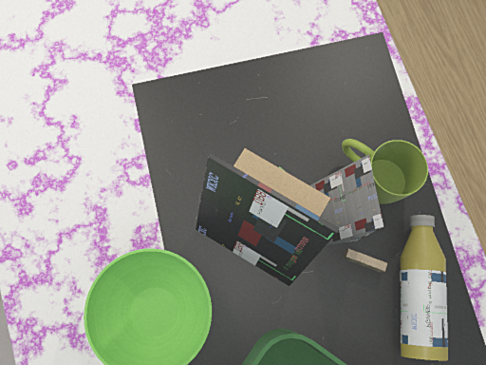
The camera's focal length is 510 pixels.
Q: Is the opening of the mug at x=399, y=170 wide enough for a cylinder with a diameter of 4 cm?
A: Yes.
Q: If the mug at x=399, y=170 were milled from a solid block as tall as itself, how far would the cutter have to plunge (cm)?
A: ~7 cm.
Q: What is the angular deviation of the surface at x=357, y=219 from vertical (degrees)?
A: ~22 degrees.
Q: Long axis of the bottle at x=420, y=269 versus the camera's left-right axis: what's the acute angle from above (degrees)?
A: ~86 degrees.
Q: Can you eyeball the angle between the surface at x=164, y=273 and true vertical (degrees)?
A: ~49 degrees.
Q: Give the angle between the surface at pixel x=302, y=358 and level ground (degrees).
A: ~0 degrees.
